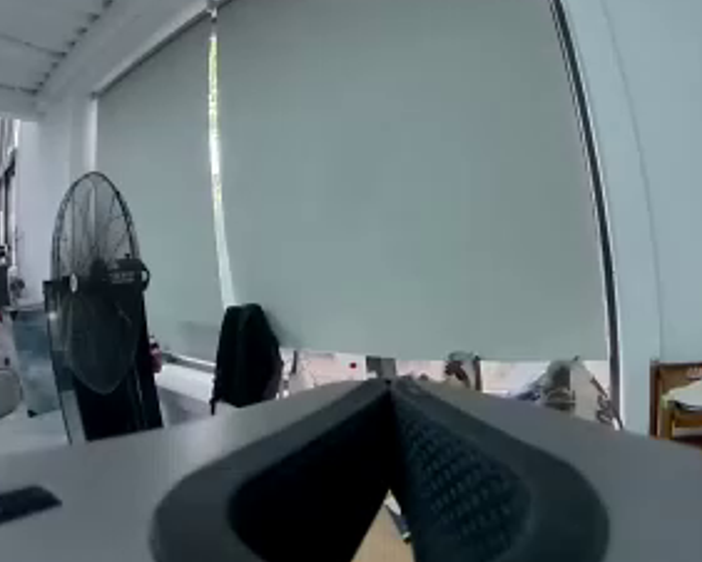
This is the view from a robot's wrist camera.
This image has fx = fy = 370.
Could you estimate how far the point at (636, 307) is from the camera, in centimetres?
Approx. 81.9 cm

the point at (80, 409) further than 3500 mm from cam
No

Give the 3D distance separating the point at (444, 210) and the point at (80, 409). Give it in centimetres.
Approx. 176.0 cm

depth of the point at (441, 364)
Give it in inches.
Approx. 54.2 in

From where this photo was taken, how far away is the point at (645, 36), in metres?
Approx. 0.670 m

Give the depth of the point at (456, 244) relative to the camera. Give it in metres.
Approx. 1.272 m

